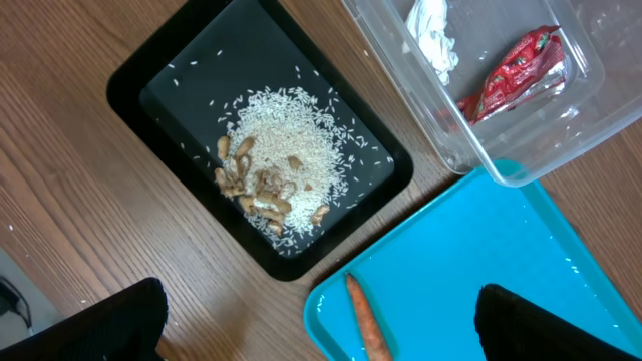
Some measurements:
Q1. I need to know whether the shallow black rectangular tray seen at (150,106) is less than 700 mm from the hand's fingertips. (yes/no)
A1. Yes

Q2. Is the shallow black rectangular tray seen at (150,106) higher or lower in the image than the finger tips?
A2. Higher

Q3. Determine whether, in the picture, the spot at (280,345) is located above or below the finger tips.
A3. Below

